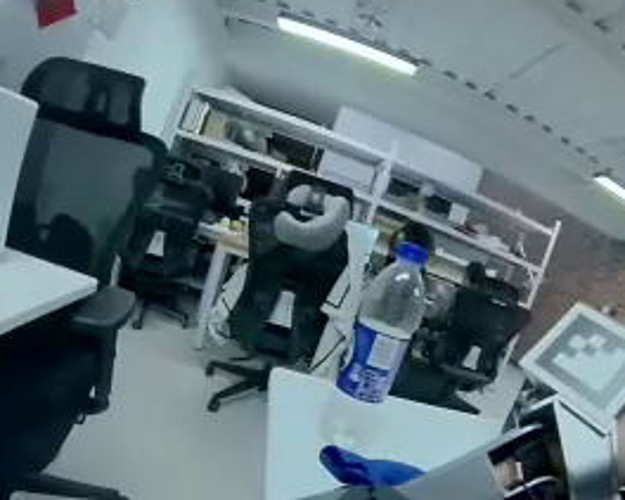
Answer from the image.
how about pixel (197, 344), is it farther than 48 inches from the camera Yep
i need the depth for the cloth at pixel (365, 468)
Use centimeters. It's 21.2 centimeters away.
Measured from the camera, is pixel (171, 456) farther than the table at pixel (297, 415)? Yep
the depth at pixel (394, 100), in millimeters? About 3880 millimeters from the camera.
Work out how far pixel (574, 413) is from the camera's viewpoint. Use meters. Roughly 0.148 meters from the viewpoint.
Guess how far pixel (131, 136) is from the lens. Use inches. 36.6 inches.
